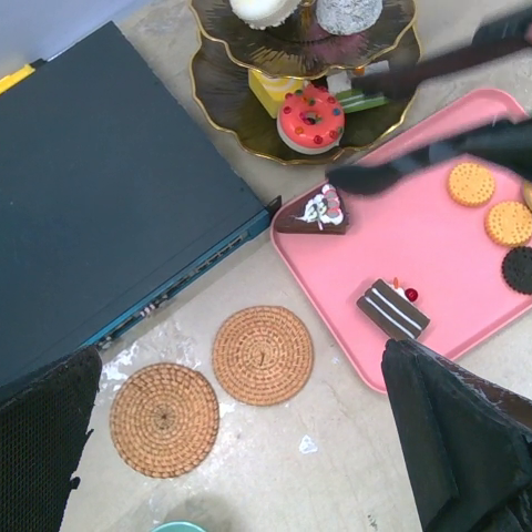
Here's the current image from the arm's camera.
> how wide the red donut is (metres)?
The width of the red donut is 0.065m.
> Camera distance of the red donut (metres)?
From the lens, the red donut is about 0.473m away.
